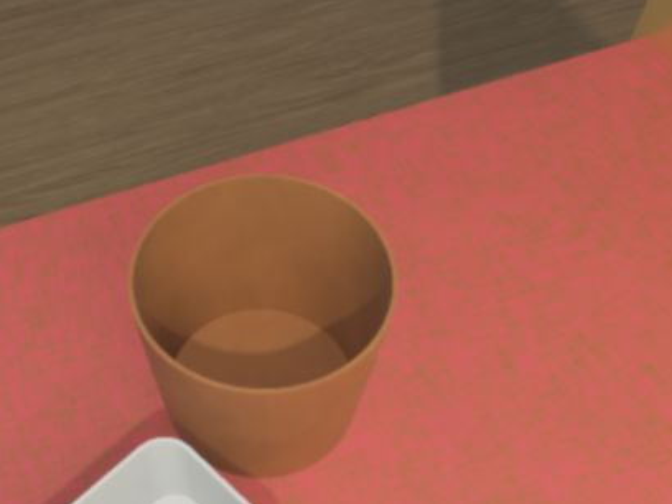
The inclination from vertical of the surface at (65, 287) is 90°.
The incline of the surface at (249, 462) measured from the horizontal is 85°.
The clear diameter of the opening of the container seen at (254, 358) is 11 cm.
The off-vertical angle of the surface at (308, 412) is 4°.
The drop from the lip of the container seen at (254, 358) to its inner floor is 10 cm.
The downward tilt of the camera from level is 52°.
